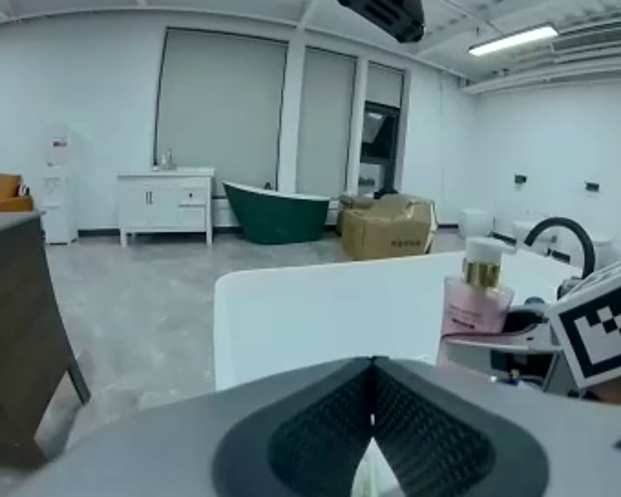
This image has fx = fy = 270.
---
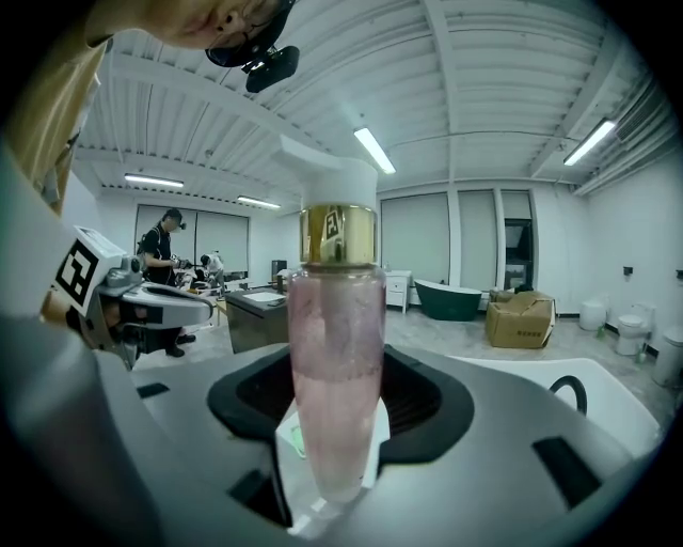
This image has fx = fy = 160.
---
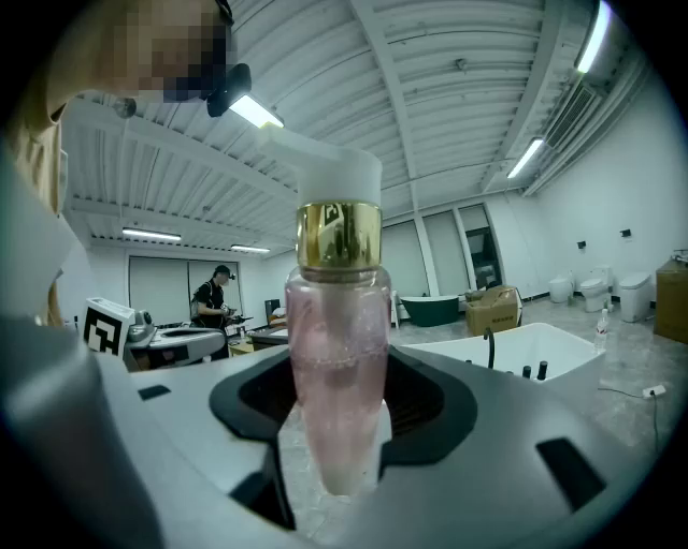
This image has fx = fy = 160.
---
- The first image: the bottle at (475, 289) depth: 0.2 m
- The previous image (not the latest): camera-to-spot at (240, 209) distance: 4.7 m
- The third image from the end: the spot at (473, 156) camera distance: 4.1 m
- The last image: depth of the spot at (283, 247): 5.5 m
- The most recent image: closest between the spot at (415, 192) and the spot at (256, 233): the spot at (415, 192)
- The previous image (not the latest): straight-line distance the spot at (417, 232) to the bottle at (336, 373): 3.8 m
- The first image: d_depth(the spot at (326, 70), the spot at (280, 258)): 0.6 m
